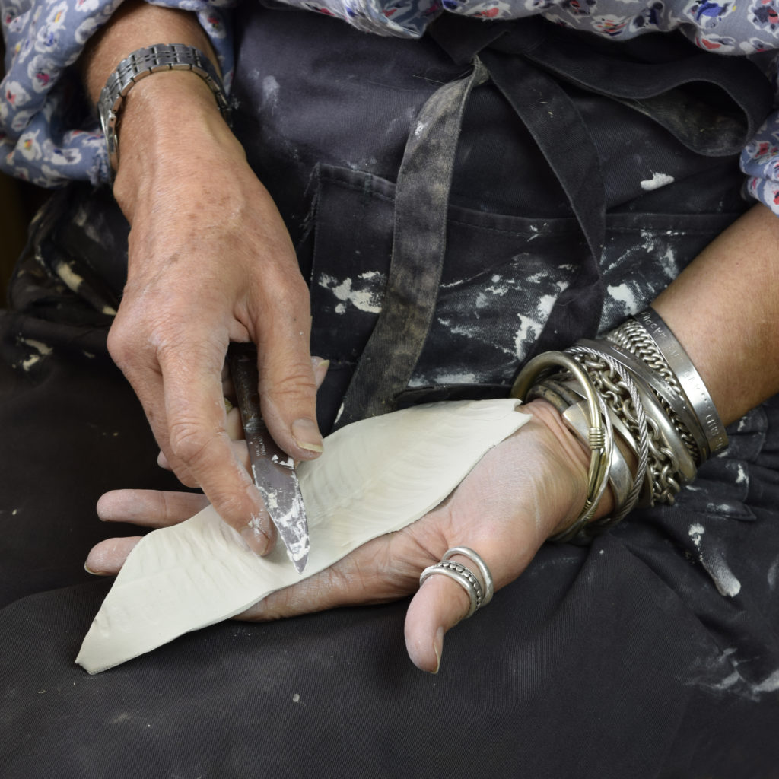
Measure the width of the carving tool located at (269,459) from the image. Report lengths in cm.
1.5 cm
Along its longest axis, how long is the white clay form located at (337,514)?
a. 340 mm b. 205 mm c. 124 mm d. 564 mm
b
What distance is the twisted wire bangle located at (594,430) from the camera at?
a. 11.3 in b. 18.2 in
b
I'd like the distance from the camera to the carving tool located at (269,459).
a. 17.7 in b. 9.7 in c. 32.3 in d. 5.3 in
a
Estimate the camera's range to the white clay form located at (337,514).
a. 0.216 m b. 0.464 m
b
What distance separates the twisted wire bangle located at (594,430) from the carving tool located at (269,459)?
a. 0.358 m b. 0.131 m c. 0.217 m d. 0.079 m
b
